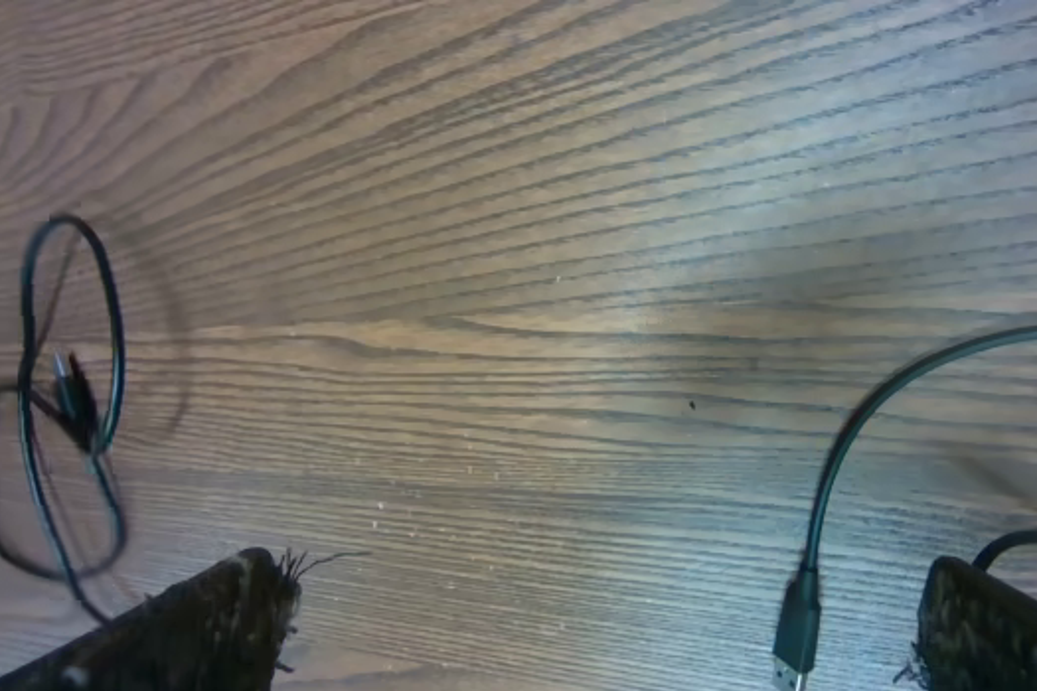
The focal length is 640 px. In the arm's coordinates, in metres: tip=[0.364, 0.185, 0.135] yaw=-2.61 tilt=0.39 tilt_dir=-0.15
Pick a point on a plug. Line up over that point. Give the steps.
Plug: pixel (800, 609)
Going straight down, the gripper lands at: (737, 380)
Offset right in the picture ≈ 0.027 m
Offset up in the picture ≈ -0.081 m
Picture right, in the arm's axes = (cos(yaw), sin(yaw)) = (cos(-2.61), sin(-2.61)) = (-0.862, -0.507)
Picture up, in the arm's axes = (-sin(yaw), cos(yaw)) = (0.507, -0.862)
Move = offset right * picture right + offset up * picture up = 0.027 * (-0.862, -0.507) + (-0.081) * (0.507, -0.862) = (-0.064, 0.056) m
New position = tip + move = (0.364, 0.185) + (-0.064, 0.056) = (0.300, 0.241) m
Distance to move = sqrt((-0.064)^2 + 0.056^2) = 0.085 m
Lined up before moving (within 0.02 m)? 0.085 >= 0.02, so no
